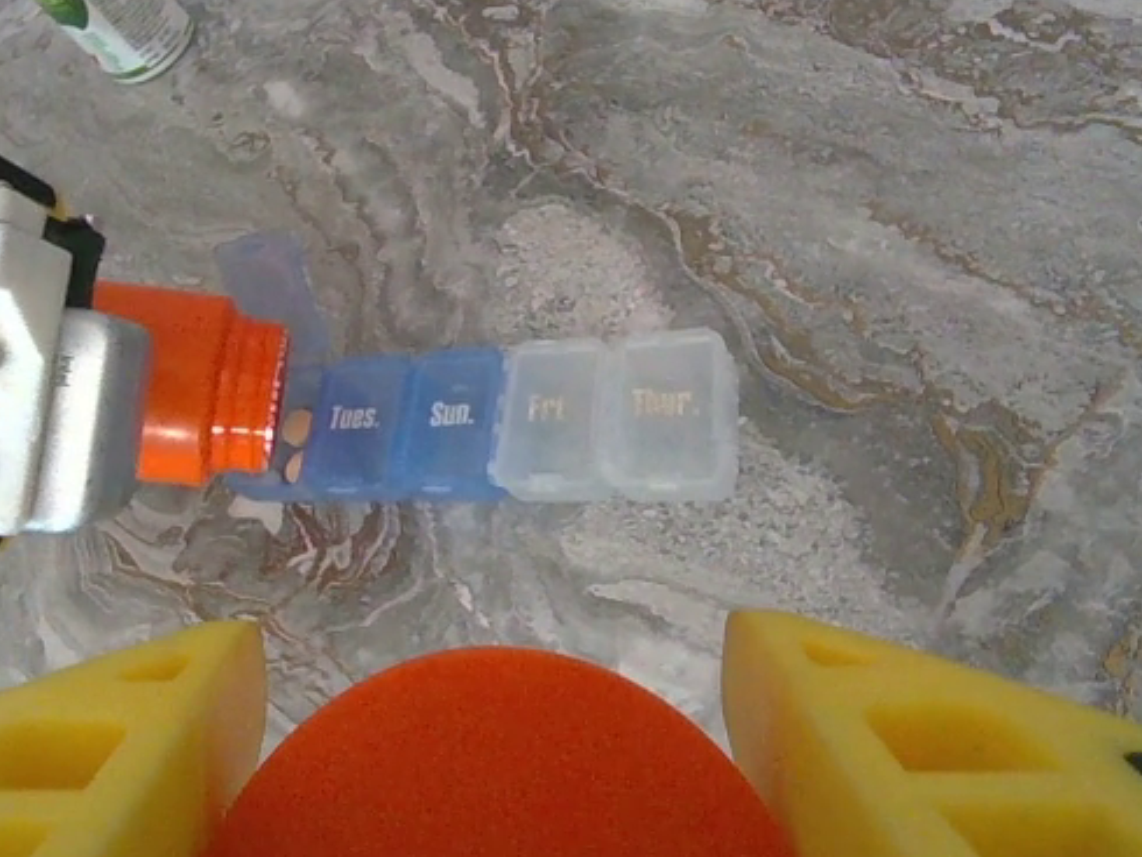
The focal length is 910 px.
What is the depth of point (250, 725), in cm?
8.8
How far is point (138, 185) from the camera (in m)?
0.39
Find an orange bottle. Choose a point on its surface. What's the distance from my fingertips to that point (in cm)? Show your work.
Where the fingertips would meet: pixel (493, 659), depth ≈ 9.3 cm
Orange bottle: pixel (189, 415), depth ≈ 22.4 cm
Forward = object depth - fingertip depth = 22.4 - 9.3 = 13.1 cm
Right of the fingertips ≈ -7.3 cm
Down from the fingertips ≈ -1.1 cm
Total distance = √(forward² + right² + down²) = √(13.1² + (-7.3)² + (-1.1)²) = 15.0 cm
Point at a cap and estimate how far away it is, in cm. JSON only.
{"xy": [504, 804], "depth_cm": 6.7}
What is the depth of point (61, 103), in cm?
45.1
